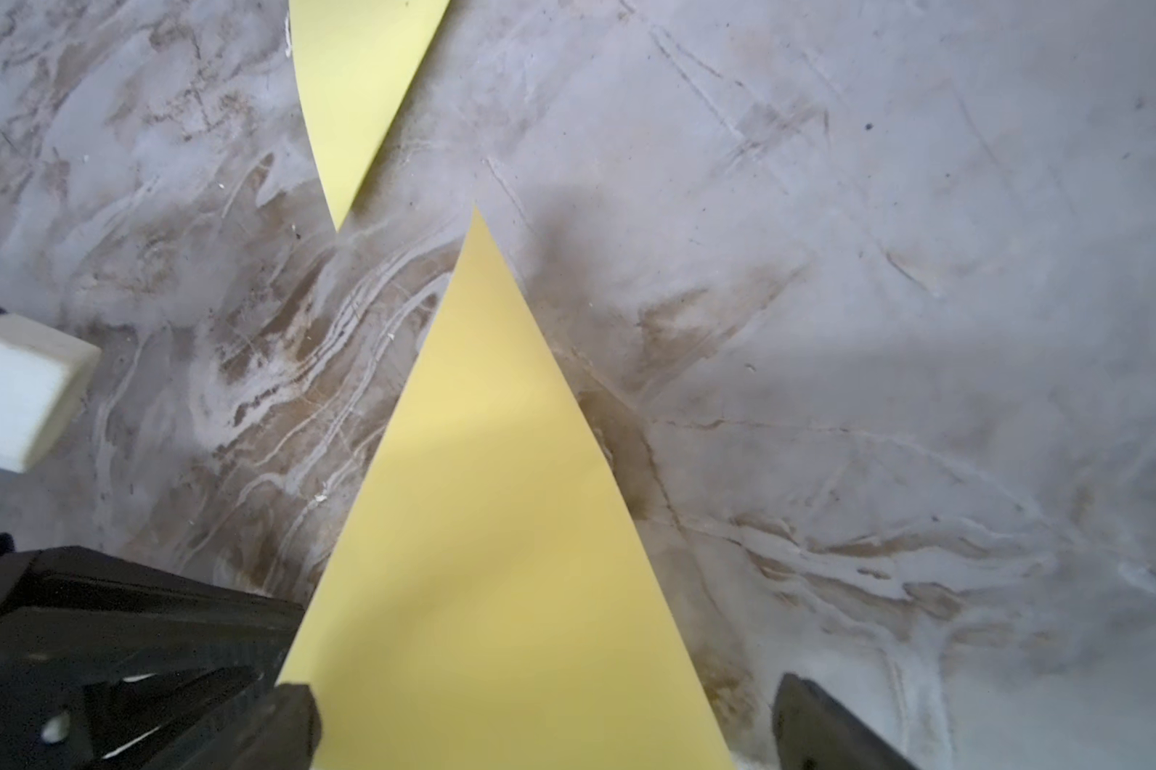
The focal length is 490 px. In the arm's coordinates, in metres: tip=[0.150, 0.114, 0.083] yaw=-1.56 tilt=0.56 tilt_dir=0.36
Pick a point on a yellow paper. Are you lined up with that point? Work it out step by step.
Yellow paper: at (361, 39)
Spot straight below the gripper: (598, 599)
Offset right in the picture ~ -0.086 m
Offset up in the picture ~ 0.191 m
Picture right, in the arm's axes = (cos(yaw), sin(yaw)) = (cos(-1.56), sin(-1.56)) = (0.011, -1.000)
Picture up, in the arm's axes = (-sin(yaw), cos(yaw)) = (1.000, 0.011)
Move = offset right * picture right + offset up * picture up = -0.086 * (0.011, -1.000) + 0.191 * (1.000, 0.011) = (0.190, 0.088) m
Goal = tip + move = (0.150, 0.114) + (0.190, 0.088) = (0.340, 0.202) m
Distance to move = sqrt(0.190**2 + 0.088**2) = 0.209 m
Lined up (within 0.02 m)? 0.209 >= 0.02, so no
